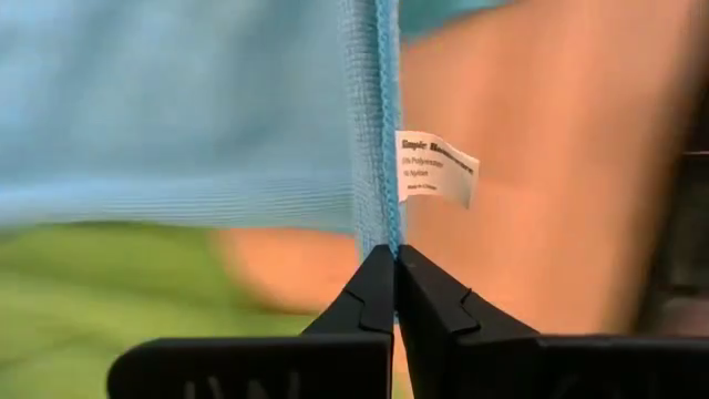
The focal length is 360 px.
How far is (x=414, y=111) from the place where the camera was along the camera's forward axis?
189 millimetres

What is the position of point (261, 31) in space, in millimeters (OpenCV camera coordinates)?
(-52, -93, 194)

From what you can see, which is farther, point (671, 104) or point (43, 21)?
point (43, 21)

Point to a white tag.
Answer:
(434, 166)

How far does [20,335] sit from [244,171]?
0.160 metres

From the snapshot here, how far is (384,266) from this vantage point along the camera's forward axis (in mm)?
89

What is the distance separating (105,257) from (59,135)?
0.077m

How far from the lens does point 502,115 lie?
0.607 ft

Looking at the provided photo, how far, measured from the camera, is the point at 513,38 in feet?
0.601

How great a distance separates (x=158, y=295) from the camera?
19.9 cm

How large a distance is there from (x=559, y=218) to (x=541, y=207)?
0.44 inches

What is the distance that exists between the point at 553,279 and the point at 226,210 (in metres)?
0.177

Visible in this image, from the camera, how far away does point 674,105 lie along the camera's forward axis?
0.177 metres

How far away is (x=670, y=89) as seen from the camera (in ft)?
0.580

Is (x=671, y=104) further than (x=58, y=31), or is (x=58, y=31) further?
(x=58, y=31)

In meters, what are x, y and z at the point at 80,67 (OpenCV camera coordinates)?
(-0.159, -0.078, 0.204)

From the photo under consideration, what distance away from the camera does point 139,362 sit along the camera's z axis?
35 mm
